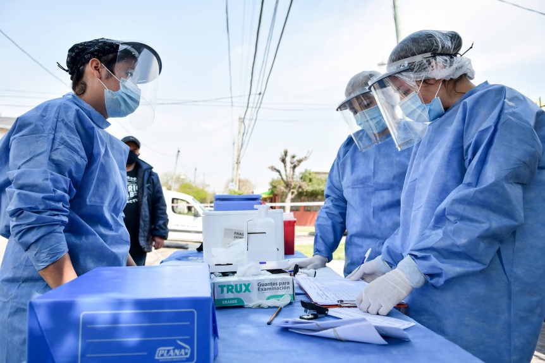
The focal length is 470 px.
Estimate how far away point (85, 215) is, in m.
1.154
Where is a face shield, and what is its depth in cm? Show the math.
Position in the image: (139, 79)
Endpoints: (133, 42), (145, 128)
Apparent span = √((145 - 133)² + (128 - 42)²) = 87 px
Real span ≈ 24.4 cm
Depth = focal length × real span / apparent span = 470 × 24.4 / 87 = 131.8 cm
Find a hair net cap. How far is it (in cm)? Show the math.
Position in the image: (435, 62)
Endpoints: (390, 54), (470, 59)
Apparent span = √((470 - 390)² + (59 - 54)²) = 80 px
Real span ≈ 21.8 cm
Depth = focal length × real span / apparent span = 470 × 21.8 / 80 = 128.1 cm
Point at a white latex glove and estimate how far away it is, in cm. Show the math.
Position in the image: (391, 288)
Endpoints: (360, 309), (418, 269)
Apparent span = √((418 - 360)² + (309 - 269)²) = 70 px
Real span ≈ 16.2 cm
Depth = focal length × real span / apparent span = 470 × 16.2 / 70 = 108.8 cm
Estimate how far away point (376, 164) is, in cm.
174.4
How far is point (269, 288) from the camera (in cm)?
116.9
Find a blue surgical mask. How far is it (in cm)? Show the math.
Position in the image: (121, 98)
Endpoints: (117, 116), (126, 79)
Apparent span = √((126 - 117)² + (116 - 79)²) = 38 px
Real span ≈ 10.2 cm
Depth = focal length × real span / apparent span = 470 × 10.2 / 38 = 126.2 cm
